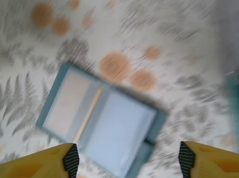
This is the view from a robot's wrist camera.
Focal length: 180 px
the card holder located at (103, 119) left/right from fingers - 3.0 cm left
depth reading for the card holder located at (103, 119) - 22.4 cm
